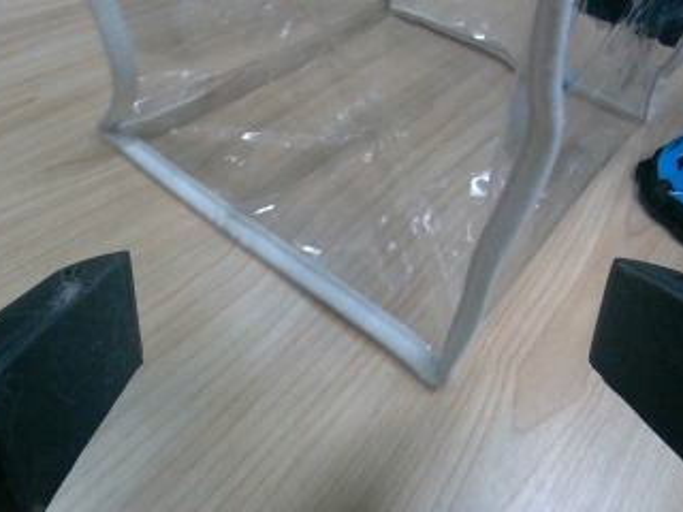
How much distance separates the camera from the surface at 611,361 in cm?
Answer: 8.3 cm.
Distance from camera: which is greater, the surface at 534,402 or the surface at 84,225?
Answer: The surface at 84,225.
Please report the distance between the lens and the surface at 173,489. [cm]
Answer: 13.9 cm.
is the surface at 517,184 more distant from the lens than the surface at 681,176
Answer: No.
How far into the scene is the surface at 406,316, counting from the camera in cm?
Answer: 18.5 cm.
